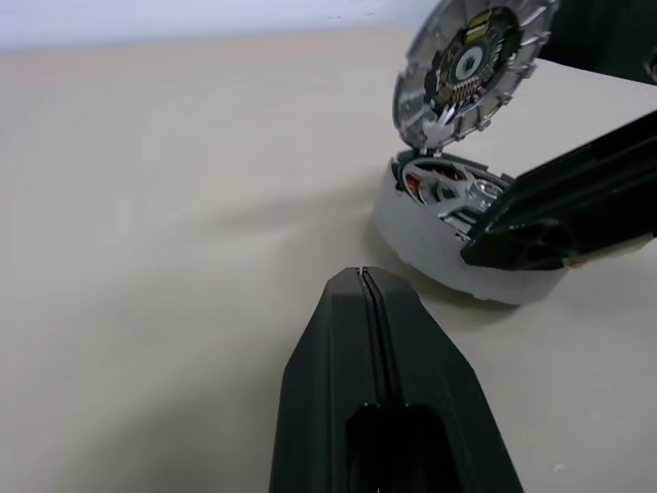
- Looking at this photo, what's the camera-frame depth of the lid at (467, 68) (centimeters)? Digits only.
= 17.6
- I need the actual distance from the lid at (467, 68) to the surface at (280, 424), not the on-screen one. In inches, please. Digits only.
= 6.7
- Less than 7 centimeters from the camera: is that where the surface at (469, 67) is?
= no
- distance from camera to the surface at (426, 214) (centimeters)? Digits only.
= 17.1
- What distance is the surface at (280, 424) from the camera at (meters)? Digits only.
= 0.060
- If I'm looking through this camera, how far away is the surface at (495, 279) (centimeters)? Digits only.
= 16.6
